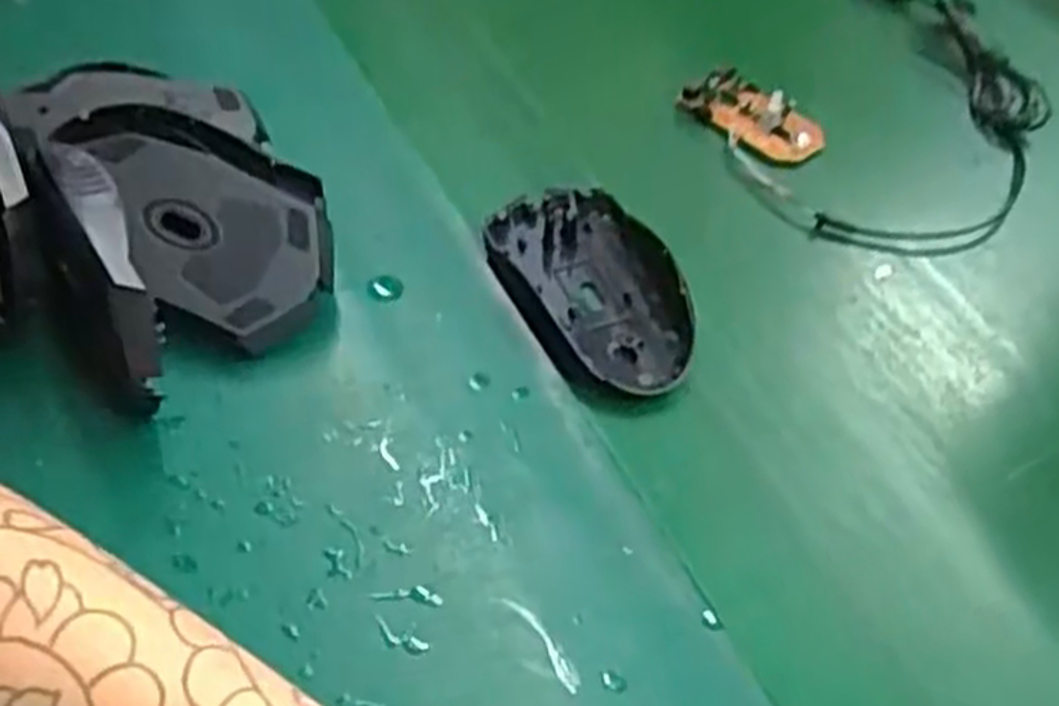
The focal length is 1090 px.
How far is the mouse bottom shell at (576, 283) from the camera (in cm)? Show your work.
Edge pixels: (524, 198), (659, 399)
Actual size ≈ 9.7 cm
Apparent size = √((659 - 524)² + (399 - 198)²) = 242 px
Distance = focal length · actual size / apparent size = 1090 · 9.7 / 242 = 43.7 cm
